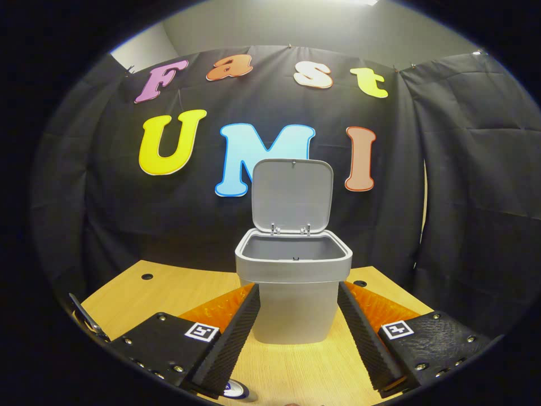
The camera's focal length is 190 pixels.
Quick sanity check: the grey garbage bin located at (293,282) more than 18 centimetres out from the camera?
Yep

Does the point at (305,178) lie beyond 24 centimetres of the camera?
Yep

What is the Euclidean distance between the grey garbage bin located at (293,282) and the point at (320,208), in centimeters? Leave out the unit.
23.6

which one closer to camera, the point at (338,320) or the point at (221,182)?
point at (338,320)

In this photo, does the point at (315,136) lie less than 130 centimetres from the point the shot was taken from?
Yep

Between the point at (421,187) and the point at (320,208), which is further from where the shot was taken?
point at (421,187)

